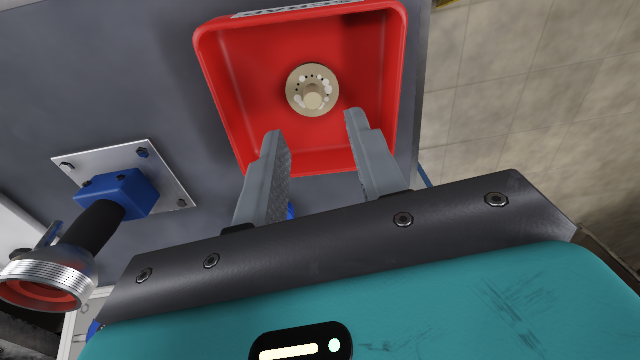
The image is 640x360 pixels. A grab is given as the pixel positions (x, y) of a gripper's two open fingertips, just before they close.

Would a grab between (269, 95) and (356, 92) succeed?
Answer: Yes

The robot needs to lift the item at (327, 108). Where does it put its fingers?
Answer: [[274, 94], [352, 88]]

